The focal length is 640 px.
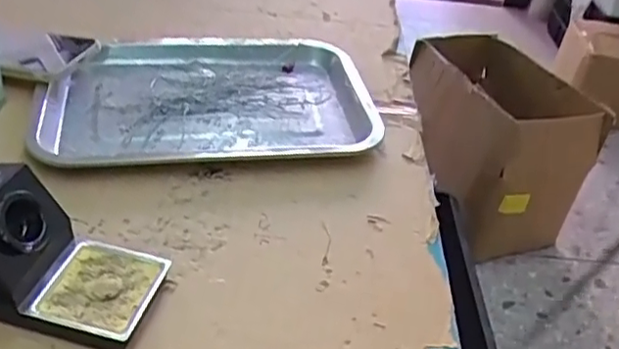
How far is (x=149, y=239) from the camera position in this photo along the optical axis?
1.551 ft

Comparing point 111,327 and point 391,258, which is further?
point 391,258

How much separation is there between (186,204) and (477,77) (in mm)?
1243

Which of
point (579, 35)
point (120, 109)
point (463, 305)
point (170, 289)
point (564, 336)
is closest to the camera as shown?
point (170, 289)

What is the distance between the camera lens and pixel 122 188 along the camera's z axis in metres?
0.503

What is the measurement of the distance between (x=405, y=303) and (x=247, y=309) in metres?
0.112

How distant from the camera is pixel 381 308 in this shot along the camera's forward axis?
440mm

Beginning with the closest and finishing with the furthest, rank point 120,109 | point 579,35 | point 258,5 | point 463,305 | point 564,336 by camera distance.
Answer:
point 120,109 → point 258,5 → point 463,305 → point 564,336 → point 579,35

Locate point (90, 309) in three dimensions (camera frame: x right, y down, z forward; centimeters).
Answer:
(-13.7, 8.4, 39.7)

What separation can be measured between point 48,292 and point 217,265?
114mm

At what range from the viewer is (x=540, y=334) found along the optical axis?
4.606 ft

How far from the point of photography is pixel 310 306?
1.448 feet

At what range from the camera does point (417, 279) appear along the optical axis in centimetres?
47.1

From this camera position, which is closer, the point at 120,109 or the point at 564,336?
the point at 120,109

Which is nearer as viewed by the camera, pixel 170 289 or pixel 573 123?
pixel 170 289

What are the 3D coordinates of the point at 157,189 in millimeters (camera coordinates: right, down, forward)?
(-123, 12, 511)

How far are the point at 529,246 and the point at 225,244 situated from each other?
1413 mm

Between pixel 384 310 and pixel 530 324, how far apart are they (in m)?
1.108

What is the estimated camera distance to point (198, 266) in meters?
0.456

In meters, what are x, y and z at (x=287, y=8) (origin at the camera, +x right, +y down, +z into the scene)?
(-0.028, -0.207, 0.793)

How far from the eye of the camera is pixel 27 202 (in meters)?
0.398

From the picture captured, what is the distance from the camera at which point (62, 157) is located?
1.717 feet

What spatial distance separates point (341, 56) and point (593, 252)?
1.215 metres
